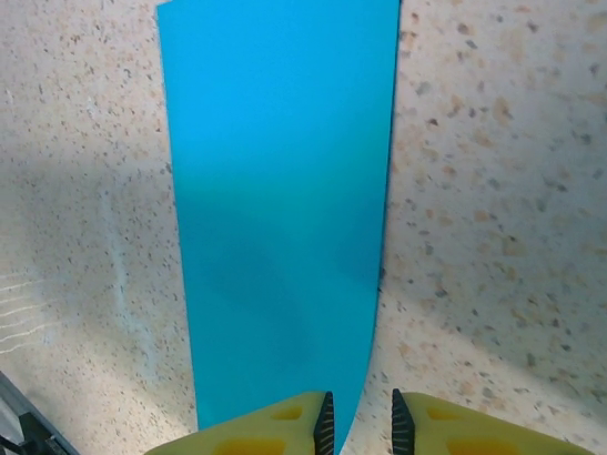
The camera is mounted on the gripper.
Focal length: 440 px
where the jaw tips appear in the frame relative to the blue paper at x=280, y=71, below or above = below
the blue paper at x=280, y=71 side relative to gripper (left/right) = left
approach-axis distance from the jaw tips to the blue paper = 70 millimetres
